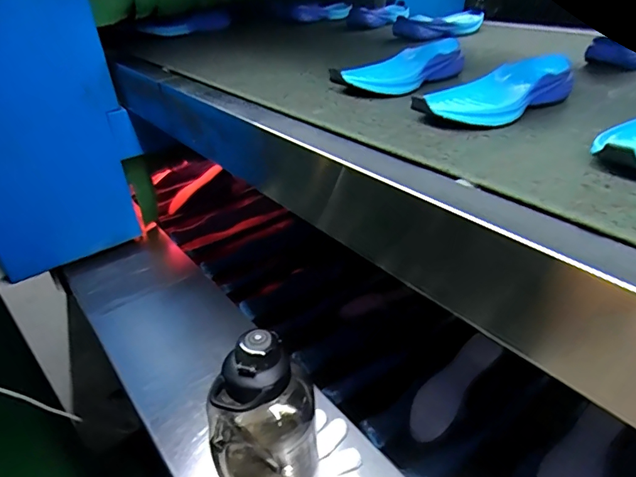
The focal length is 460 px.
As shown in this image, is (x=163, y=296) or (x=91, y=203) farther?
(x=91, y=203)

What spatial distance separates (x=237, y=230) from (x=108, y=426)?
0.585m

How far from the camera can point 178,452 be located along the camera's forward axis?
634 millimetres

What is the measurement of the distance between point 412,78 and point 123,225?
75.8 centimetres

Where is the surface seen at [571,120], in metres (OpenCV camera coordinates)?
(0.284, -0.132, 0.514)

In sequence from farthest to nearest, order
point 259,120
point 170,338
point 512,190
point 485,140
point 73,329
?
point 73,329 > point 170,338 > point 259,120 > point 485,140 > point 512,190

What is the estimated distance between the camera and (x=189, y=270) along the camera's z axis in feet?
3.294

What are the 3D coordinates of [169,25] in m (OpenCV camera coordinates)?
(-0.326, -0.467, 1.005)

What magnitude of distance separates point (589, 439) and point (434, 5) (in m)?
1.241

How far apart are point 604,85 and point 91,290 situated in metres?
0.919

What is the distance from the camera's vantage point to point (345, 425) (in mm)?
647

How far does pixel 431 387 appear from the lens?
2.352ft

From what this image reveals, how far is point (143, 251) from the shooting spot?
1.012m

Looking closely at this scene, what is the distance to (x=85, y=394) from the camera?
43.11 inches

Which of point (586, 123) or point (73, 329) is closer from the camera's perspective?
point (586, 123)

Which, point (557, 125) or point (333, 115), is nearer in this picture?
point (557, 125)

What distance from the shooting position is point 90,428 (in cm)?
113.0

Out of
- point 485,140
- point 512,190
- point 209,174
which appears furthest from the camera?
point 209,174

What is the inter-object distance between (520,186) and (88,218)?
94.7 centimetres

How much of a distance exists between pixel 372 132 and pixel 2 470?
1433 millimetres

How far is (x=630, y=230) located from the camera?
32.0 cm

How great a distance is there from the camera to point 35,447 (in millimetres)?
1310

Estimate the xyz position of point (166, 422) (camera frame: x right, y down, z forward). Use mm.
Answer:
(-222, 268, 670)
